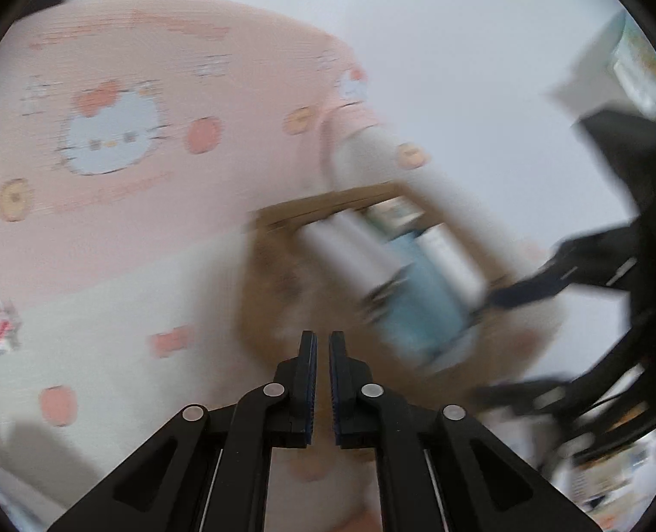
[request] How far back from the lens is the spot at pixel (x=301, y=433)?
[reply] 6.4 centimetres
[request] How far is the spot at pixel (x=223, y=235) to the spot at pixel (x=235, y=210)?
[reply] 6.9 centimetres
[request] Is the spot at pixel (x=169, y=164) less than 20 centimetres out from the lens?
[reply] no
